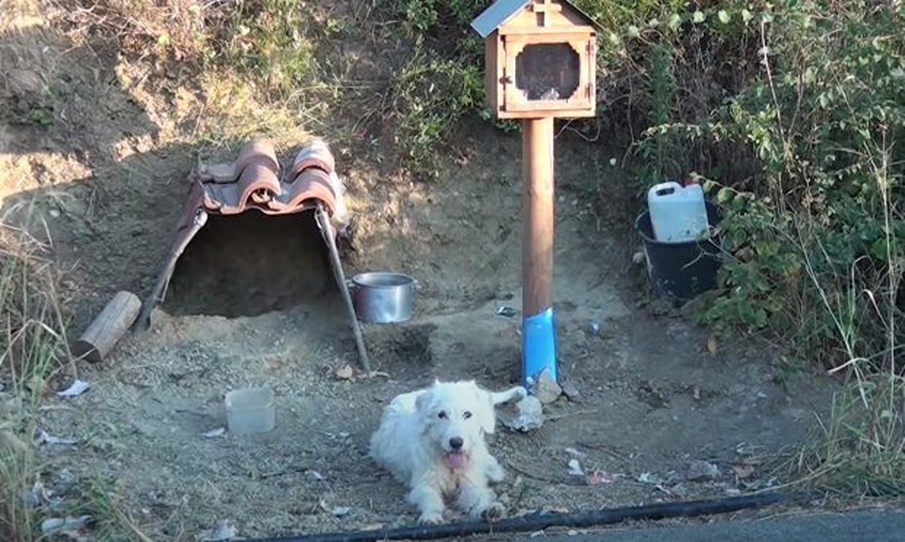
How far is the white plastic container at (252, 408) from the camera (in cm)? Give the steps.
Opposite edges: (225, 410), (274, 410)
Physical size ≈ 25.0 cm
Size in pixels = 274 - 225 = 49 px
Focal length ≈ 1200 px
Depth = focal length · physical size / size in pixels = 1200 · 25.0 / 49 = 612.2 cm
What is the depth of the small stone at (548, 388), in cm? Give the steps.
Opposite edges: (537, 376), (555, 401)
Physical size ≈ 16.3 cm
Size in pixels = √((555 - 537)² + (401 - 376)²) = 31 px
Depth = focal length · physical size / size in pixels = 1200 · 16.3 / 31 = 631.0 cm
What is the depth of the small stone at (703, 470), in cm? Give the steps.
Opposite edges: (686, 472), (720, 472)
Physical size ≈ 16.2 cm
Size in pixels = 720 - 686 = 34 px
Depth = focal length · physical size / size in pixels = 1200 · 16.2 / 34 = 571.8 cm
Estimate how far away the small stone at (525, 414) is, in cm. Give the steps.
Opposite edges: (501, 418), (544, 418)
Physical size ≈ 21.6 cm
Size in pixels = 544 - 501 = 43 px
Depth = focal length · physical size / size in pixels = 1200 · 21.6 / 43 = 602.8 cm
